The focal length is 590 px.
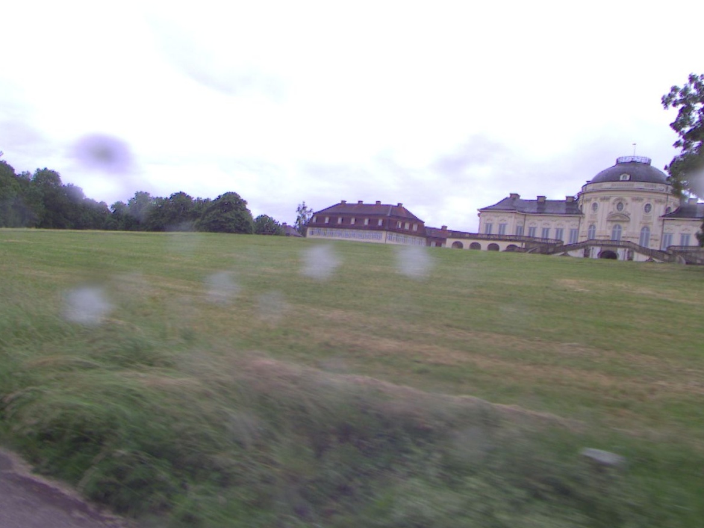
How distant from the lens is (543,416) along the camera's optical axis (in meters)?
4.74

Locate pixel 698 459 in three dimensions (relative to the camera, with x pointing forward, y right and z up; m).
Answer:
(4.55, 2.71, -1.47)

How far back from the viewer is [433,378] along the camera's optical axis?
6894 millimetres

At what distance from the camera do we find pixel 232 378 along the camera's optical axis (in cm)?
533

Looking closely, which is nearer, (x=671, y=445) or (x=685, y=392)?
(x=671, y=445)

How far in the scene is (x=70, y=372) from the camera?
18.5ft

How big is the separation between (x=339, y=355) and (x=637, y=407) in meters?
3.69

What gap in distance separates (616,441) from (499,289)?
13.3 metres

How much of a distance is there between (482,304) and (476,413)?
9.82 meters

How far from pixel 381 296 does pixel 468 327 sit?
14.3 feet

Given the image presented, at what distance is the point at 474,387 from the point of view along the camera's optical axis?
22.3 ft

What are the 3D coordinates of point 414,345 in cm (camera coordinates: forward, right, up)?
(929, 98, -123)

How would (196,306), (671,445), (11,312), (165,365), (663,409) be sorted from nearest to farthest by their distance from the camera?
(671,445) → (165,365) → (663,409) → (11,312) → (196,306)

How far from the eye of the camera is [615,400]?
21.7ft

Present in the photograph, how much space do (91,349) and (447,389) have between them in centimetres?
376

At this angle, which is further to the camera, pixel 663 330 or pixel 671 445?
pixel 663 330

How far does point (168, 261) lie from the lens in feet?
75.8

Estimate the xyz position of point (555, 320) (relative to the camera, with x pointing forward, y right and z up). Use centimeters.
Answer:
(1267, 437, -117)

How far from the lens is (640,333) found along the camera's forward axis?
11.7m

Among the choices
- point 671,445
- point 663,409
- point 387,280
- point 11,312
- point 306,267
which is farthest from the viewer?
point 306,267

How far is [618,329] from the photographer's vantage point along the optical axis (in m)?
12.2

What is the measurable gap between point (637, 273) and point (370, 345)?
27934 mm

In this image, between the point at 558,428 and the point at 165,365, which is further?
the point at 165,365
